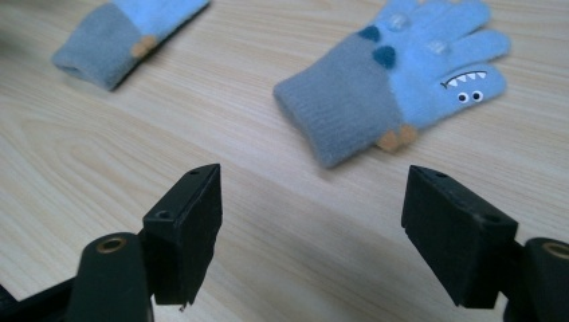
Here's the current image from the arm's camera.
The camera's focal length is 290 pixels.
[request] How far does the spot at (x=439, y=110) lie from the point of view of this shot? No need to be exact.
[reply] 14 centimeters.
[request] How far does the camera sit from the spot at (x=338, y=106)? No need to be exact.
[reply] 14 centimeters.
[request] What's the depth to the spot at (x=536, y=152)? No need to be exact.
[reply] 13 centimeters.
